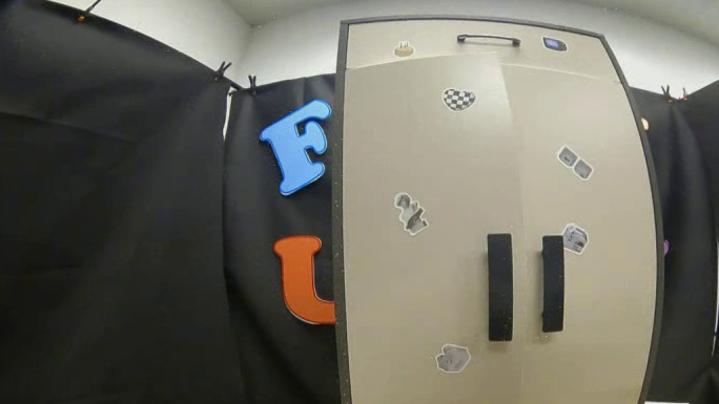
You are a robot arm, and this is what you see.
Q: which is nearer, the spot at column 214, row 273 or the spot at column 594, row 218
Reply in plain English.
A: Should be the spot at column 594, row 218.
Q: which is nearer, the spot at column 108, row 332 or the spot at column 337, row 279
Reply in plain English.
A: Should be the spot at column 337, row 279.
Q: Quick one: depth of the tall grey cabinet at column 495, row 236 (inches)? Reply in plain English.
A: It's roughly 15.8 inches from the lens.
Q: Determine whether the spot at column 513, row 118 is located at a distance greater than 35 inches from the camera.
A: No.
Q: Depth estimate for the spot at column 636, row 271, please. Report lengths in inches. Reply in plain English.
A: About 14.5 inches from the camera.
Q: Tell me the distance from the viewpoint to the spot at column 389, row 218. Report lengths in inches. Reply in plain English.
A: The spot at column 389, row 218 sits about 17.8 inches away.
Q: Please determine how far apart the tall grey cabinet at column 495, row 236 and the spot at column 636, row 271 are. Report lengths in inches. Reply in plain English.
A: Somewhere around 9.7 inches.
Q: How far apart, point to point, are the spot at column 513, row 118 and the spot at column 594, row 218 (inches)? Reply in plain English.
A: The distance is about 8.0 inches.
